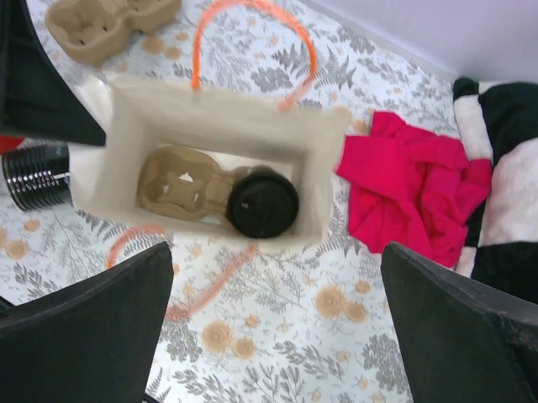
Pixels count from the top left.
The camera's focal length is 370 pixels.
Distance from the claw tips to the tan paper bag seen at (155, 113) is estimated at 283 mm.
